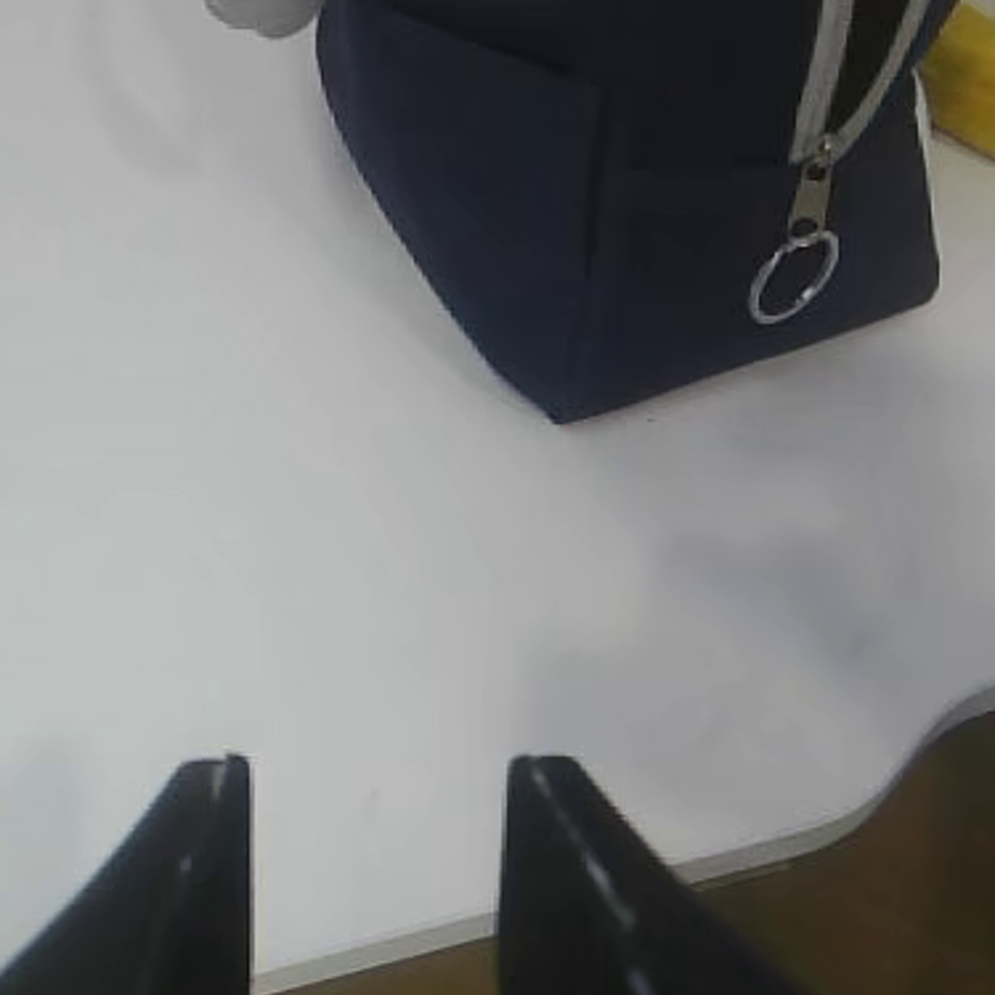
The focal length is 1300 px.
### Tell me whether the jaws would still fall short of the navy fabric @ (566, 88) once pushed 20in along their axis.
Nope

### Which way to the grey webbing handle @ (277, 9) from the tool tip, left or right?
Left

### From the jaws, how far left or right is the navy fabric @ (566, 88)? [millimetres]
Right: 52mm

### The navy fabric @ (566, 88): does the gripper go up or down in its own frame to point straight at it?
Up

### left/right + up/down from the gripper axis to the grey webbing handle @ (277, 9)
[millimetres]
Left: 26mm, then up: 71mm

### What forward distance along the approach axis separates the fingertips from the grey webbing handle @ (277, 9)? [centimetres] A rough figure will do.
Roughly 31cm

